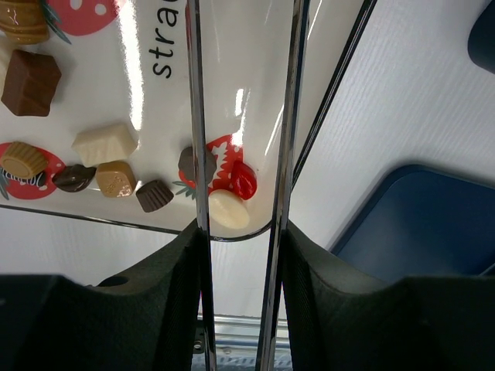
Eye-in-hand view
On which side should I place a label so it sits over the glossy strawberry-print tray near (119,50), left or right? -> Left
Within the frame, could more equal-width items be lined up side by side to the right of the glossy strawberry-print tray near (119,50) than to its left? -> Yes
